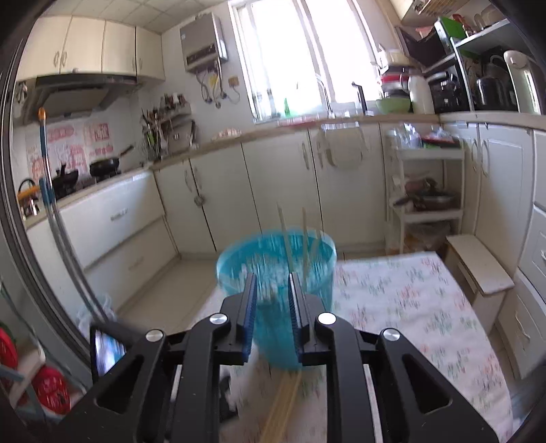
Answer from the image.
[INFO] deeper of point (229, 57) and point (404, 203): point (229, 57)
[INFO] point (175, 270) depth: 1.46 m
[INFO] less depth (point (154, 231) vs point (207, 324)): point (207, 324)
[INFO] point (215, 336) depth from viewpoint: 0.07 m
